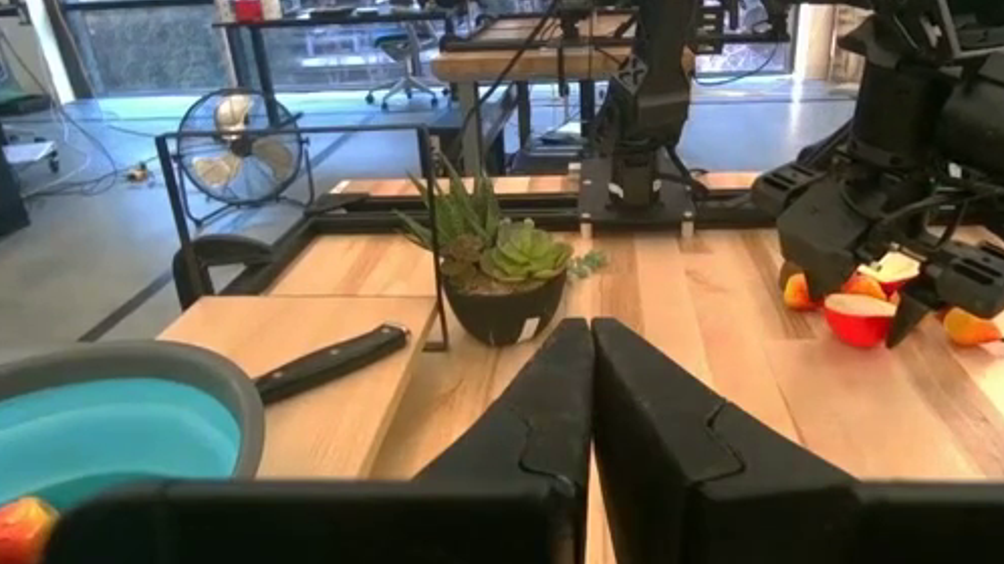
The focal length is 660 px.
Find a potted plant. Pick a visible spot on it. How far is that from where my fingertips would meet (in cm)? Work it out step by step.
Where the fingertips would meet: at (598, 346), depth ≈ 11.0 cm
Potted plant: at (509, 264), depth ≈ 50.3 cm
Ahead = object depth - fingertip depth = 50.3 - 11.0 = 39.3 cm
Right of the fingertips ≈ -3.3 cm
Down from the fingertips ≈ 0.6 cm
Total distance = √(ahead² + right² + down²) = √(39.3² + (-3.3)² + 0.6²) = 39.4 cm
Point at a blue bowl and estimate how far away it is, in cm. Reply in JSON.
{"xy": [53, 426], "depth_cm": 29.8}
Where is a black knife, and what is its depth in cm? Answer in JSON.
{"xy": [343, 357], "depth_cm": 41.7}
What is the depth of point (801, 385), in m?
0.456
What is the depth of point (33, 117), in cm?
410.1
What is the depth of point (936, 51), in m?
0.346
